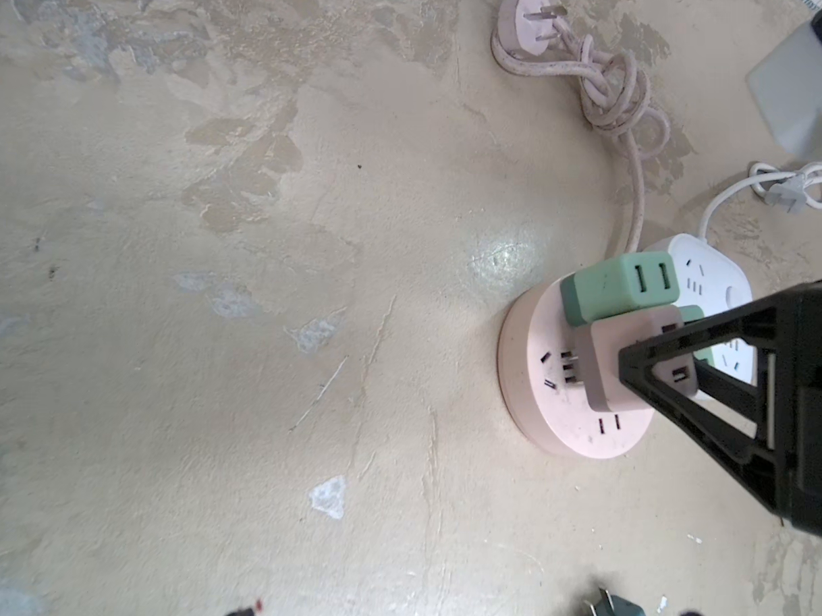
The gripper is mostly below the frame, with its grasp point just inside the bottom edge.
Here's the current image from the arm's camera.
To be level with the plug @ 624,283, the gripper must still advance 13.7 centimeters.
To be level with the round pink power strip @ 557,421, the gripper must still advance 12.9 centimeters.
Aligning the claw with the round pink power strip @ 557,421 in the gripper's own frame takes 5.0 centimeters to the right and 5.9 centimeters down.
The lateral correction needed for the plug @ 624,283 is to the right.
